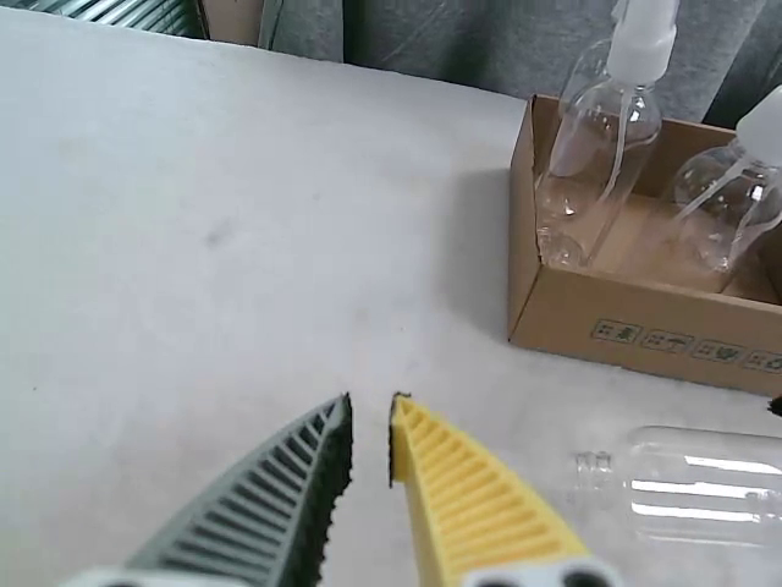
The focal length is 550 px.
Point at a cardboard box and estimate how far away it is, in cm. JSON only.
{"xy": [595, 314], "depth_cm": 23.2}
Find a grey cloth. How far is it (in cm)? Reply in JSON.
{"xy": [515, 48], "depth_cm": 41.1}
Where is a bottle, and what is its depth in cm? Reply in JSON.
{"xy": [612, 121], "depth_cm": 23.0}
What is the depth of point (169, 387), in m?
0.22
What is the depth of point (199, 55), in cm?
40.7
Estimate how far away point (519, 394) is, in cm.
23.7
